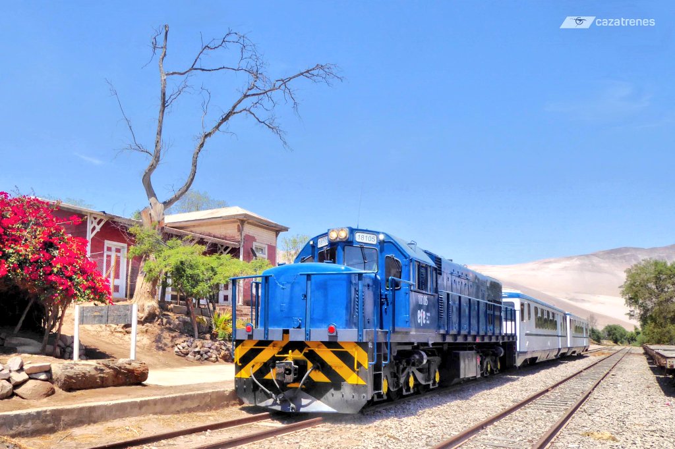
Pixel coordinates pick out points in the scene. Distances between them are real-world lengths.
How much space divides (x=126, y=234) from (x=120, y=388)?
46.8 feet

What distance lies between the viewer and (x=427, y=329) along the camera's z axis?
10906mm

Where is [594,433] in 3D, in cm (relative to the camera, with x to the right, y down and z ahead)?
(376, 307, 830)

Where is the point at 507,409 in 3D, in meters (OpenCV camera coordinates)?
(3.04, 3.32, 10.15)

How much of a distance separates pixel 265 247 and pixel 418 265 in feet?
69.3

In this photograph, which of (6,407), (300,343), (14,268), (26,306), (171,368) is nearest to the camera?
(6,407)

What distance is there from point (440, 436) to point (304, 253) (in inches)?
173

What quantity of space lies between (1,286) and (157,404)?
15.2ft

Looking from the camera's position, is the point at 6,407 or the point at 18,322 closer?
the point at 6,407

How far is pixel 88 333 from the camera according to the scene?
54.6 feet

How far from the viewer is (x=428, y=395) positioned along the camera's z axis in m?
12.0

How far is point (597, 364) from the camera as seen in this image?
88.2ft

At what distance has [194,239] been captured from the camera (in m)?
25.6

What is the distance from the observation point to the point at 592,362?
2830 centimetres

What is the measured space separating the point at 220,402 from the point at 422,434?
152 inches

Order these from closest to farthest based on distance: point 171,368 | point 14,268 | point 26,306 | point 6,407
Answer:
point 6,407 → point 14,268 → point 26,306 → point 171,368

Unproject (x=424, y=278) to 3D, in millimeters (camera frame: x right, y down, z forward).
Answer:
(1688, 1046, 11039)

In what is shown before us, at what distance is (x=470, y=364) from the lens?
45.3 feet

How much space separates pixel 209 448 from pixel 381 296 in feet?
13.1

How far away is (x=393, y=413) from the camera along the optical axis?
31.7 ft

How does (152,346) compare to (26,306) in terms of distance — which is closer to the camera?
(26,306)

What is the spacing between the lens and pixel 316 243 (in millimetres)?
10742
